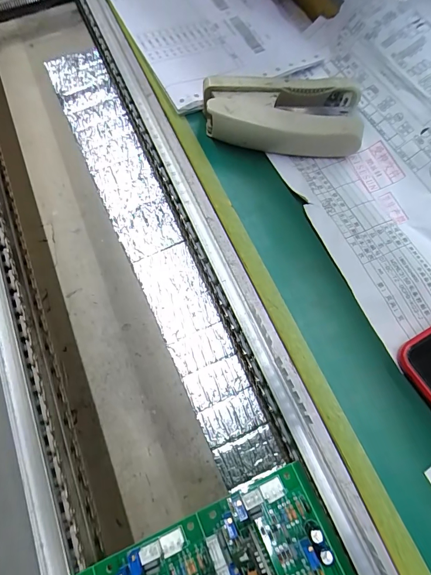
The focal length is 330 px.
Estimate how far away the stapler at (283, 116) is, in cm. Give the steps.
Endpoints: (205, 118), (363, 121)
Physical size ≈ 11.8 cm
Apparent size = √((363 - 205)² + (121 - 118)²) = 158 px
Distance from the camera = focal length · physical size / apparent size = 330 · 11.8 / 158 = 24.6 cm
